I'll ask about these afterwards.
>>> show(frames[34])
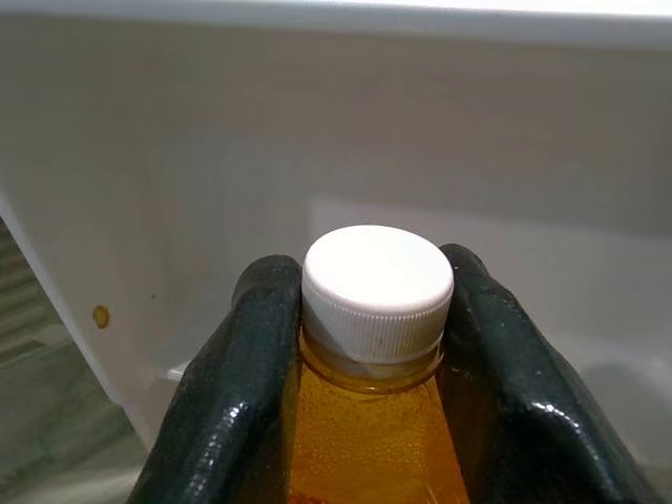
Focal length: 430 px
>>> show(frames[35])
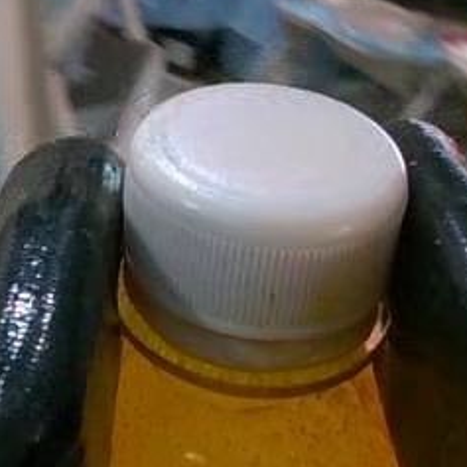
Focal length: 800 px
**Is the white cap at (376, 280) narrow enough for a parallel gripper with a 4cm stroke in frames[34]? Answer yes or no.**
Yes.

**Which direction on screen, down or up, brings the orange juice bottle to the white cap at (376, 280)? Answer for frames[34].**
Up.

